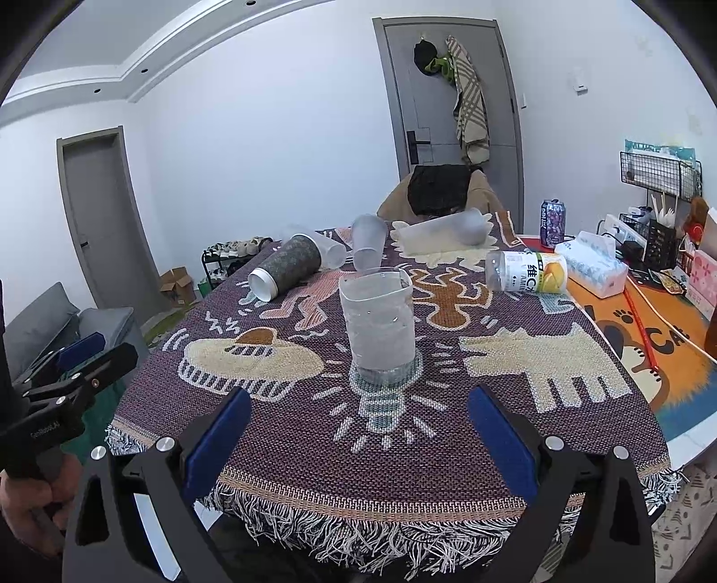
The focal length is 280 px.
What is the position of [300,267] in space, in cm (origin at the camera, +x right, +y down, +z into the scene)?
(-10.7, -7.3, 49.9)

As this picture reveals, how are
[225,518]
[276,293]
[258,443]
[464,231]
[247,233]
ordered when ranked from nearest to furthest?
[225,518] → [258,443] → [276,293] → [464,231] → [247,233]

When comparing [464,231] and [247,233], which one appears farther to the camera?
[247,233]

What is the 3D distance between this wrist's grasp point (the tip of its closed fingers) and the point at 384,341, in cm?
11.1

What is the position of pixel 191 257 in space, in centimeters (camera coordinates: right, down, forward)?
(-163.6, -49.2, 231.6)

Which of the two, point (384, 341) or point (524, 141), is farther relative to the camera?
point (524, 141)

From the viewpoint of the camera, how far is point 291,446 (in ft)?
0.719

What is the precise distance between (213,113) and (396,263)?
2.203m

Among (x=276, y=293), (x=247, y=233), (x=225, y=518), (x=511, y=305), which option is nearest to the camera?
(x=225, y=518)

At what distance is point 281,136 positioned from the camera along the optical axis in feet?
5.503

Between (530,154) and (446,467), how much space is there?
6.296ft

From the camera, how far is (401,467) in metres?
0.189

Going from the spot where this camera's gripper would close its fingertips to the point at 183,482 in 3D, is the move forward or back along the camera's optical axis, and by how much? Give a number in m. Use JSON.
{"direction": "back", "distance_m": 0.074}

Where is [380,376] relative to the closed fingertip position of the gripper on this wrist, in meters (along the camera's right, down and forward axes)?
(0.021, 0.031, 0.134)

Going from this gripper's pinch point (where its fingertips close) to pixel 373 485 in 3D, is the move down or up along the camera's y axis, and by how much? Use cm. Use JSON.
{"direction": "down", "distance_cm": 9.9}

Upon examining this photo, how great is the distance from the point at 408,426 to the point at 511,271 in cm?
27.2

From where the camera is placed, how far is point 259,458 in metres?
0.209

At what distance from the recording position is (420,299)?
1.331 ft

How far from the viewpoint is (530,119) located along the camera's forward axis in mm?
1165

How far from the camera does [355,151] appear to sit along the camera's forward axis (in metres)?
1.685

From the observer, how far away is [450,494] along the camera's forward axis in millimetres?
161

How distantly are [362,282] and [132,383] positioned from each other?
1.232 feet

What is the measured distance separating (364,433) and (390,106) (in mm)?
1923

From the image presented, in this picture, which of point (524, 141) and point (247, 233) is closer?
point (524, 141)

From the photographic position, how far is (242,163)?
1807 millimetres

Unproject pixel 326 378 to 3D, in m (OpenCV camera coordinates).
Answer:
(-0.035, 0.078, 0.293)

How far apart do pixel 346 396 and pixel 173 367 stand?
0.860 feet
